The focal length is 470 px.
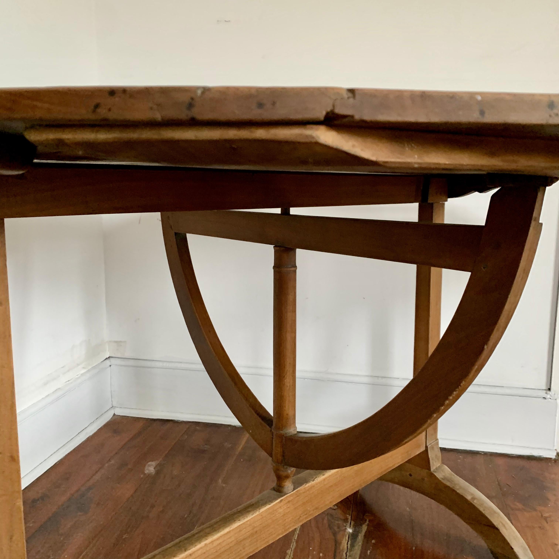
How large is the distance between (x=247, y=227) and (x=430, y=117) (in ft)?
1.73

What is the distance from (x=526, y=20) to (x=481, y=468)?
1.03 meters

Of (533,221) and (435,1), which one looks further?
(435,1)

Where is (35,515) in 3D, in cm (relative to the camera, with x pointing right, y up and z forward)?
(-49, -47, 94)

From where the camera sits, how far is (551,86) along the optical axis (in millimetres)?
1051

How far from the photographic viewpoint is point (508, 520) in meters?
0.91

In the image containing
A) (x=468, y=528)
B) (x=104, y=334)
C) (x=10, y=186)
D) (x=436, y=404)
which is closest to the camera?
(x=10, y=186)

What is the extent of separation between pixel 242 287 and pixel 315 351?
261mm

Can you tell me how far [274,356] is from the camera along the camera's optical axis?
80cm

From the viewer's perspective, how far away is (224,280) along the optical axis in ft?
4.22

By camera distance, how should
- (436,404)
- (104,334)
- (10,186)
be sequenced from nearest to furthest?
1. (10,186)
2. (436,404)
3. (104,334)

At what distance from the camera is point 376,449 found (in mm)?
568

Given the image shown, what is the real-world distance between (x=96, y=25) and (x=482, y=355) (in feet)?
4.19

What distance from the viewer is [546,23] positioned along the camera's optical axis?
3.39 feet

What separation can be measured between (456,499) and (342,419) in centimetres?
42

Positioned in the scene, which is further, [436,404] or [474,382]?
[474,382]

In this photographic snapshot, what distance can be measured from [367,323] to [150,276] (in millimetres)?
620

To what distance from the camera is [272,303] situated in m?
1.29

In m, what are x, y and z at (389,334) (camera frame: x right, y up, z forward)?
(0.28, -0.14, 1.21)

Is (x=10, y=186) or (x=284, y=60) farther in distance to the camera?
(x=284, y=60)

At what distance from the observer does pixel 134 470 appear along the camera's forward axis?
110cm

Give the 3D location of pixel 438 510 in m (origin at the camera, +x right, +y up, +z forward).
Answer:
(0.33, -0.48, 0.97)

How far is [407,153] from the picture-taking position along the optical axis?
292 millimetres
